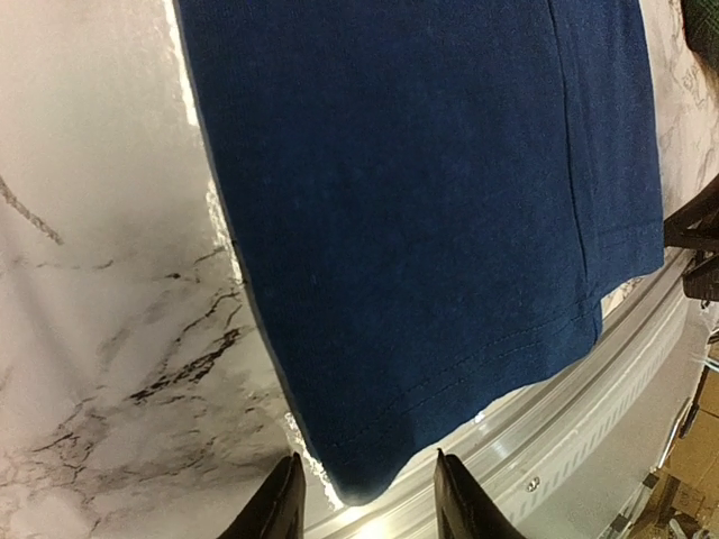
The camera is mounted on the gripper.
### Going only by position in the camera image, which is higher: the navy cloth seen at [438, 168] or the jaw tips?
the navy cloth seen at [438, 168]

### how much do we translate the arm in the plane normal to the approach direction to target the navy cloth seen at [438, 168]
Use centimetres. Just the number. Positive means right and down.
+1.8, -7.3

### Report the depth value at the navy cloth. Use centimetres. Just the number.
9.5

